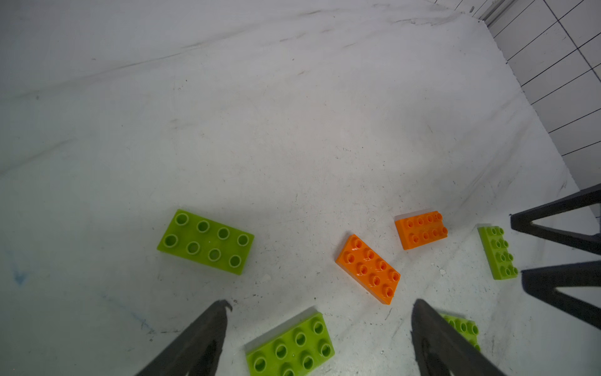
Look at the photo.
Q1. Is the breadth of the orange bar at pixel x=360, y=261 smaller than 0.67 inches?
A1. No

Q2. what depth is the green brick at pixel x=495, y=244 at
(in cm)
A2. 27.1

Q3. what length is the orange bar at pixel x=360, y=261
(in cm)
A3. 6.3

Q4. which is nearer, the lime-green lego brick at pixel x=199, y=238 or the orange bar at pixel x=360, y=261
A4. lime-green lego brick

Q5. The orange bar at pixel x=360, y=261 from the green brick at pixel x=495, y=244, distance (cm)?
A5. 20.2

